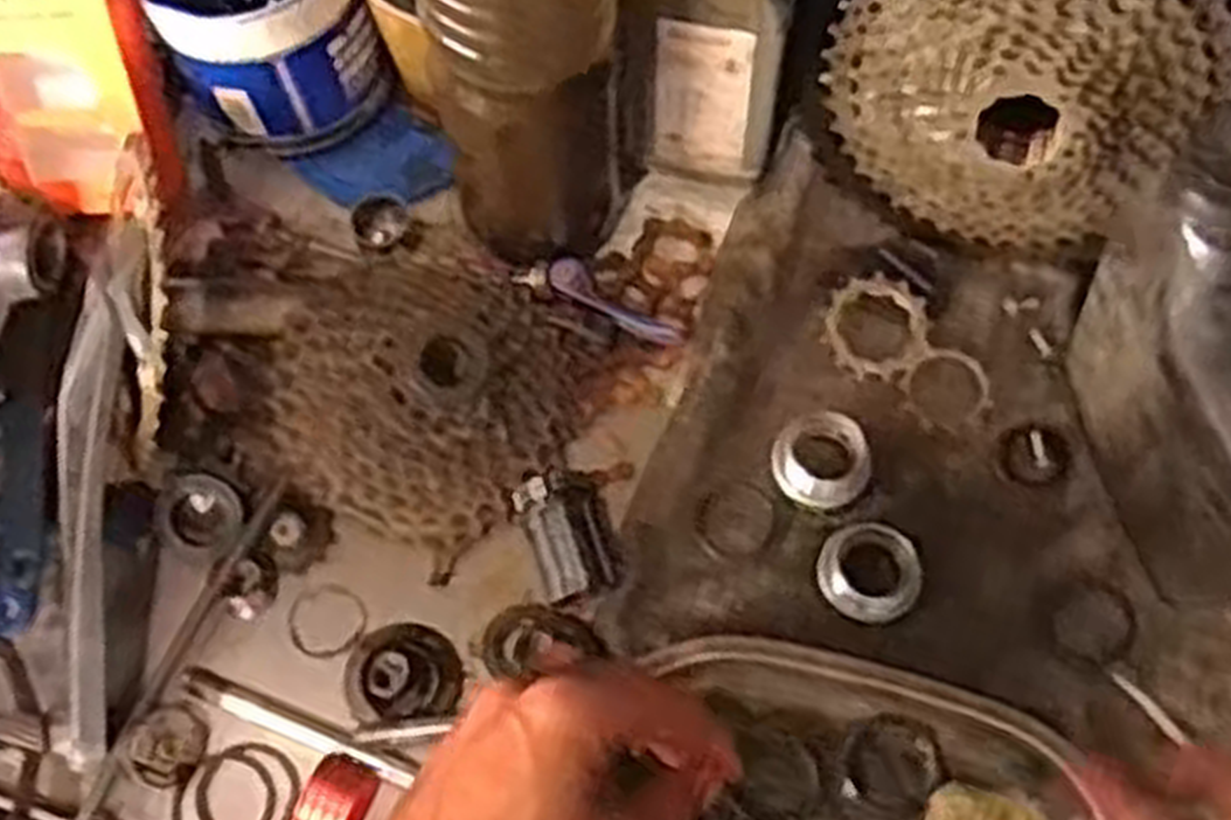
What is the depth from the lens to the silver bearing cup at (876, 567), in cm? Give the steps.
Edges: (814, 573), (924, 573)
Physical size across the view ≈ 4.7 cm
Size in pixels = 924 − 814 = 110 px
Focal length ≈ 1340 px
Depth = focal length × physical size ÷ size in pixels = 1340 × 4.7 ÷ 110 = 57.3 cm
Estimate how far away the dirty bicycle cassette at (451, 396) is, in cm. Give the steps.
Edges: (511, 279), (336, 518)
Physical size across the view ≈ 13.2 cm
Size in pixels = √((511 − 336)² + (518 − 279)²) = 296 px
Depth = focal length × physical size ÷ size in pixels = 1340 × 13.2 ÷ 296 = 59.8 cm
